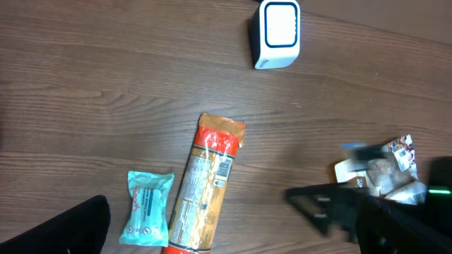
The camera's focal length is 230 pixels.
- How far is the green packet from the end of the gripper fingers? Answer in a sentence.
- The green packet sits 37.1 cm from the gripper's fingertips.
